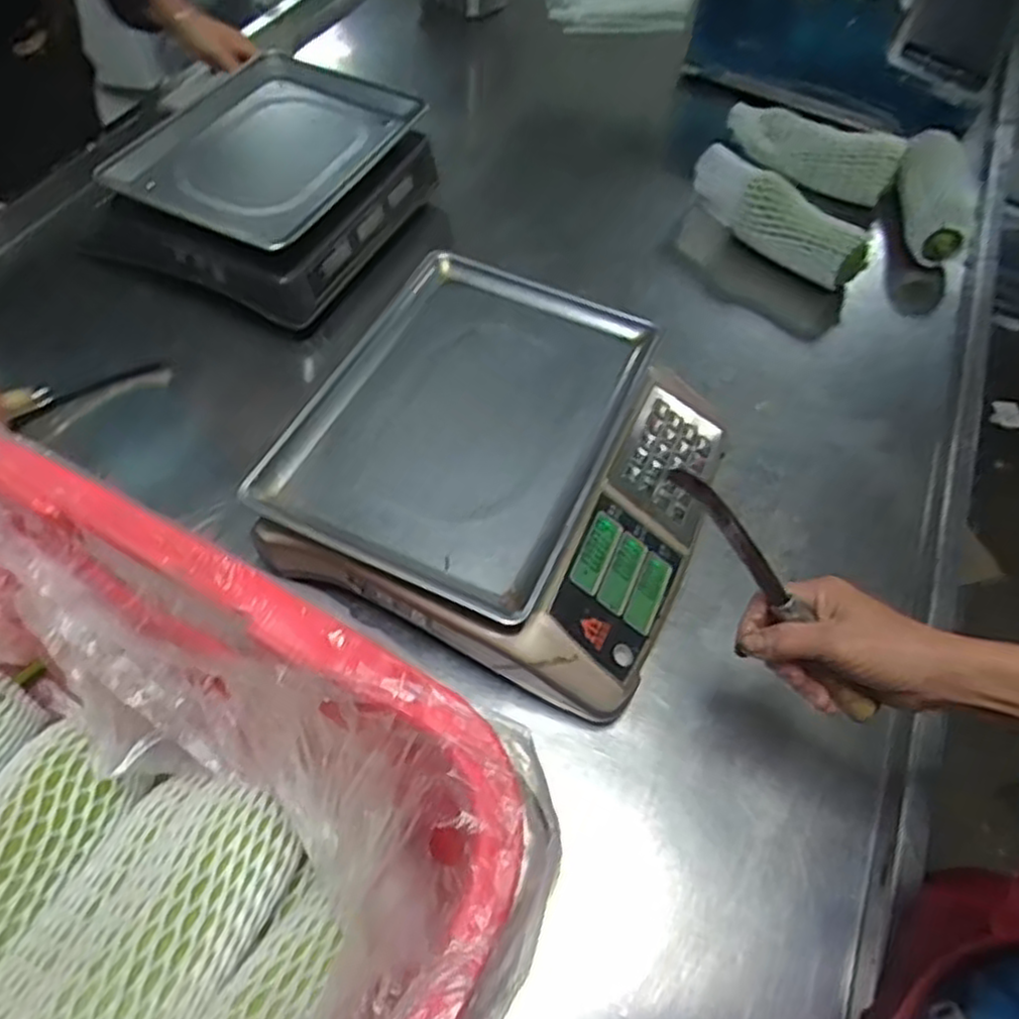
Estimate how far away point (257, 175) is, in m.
0.833
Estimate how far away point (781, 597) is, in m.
0.473
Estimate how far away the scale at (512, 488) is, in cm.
67.3
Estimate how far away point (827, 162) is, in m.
1.008
